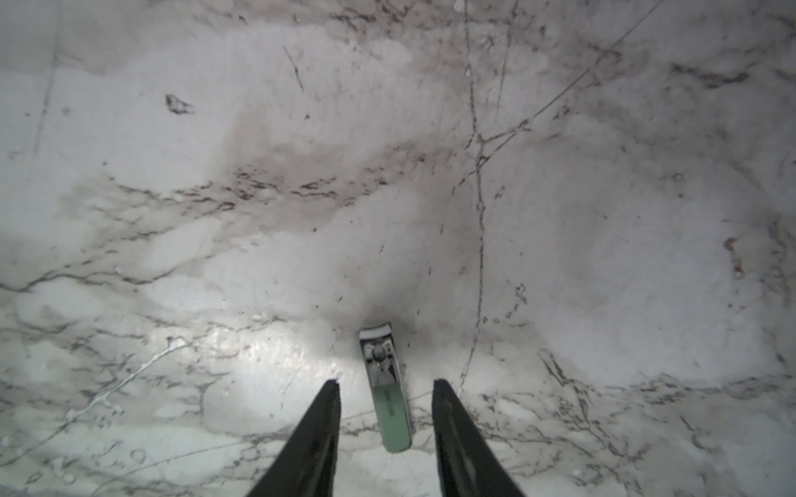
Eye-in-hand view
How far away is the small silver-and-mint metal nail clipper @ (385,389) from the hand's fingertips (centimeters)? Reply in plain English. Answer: Distance is 1.0 centimetres.
